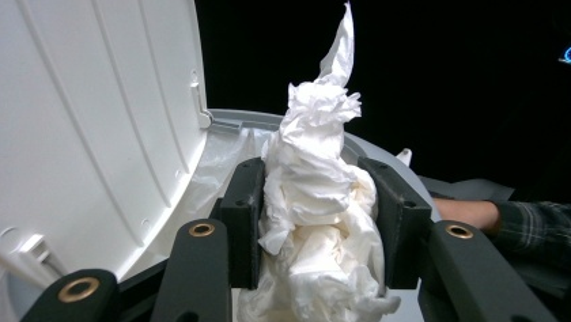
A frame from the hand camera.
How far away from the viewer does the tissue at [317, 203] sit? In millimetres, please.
81mm from the camera.

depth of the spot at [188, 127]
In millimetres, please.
210mm, roughly.

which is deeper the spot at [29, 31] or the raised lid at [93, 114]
The raised lid at [93, 114], by depth.

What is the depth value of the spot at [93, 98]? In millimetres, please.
124mm, roughly.

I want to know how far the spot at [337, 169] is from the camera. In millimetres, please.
Estimated at 82mm.

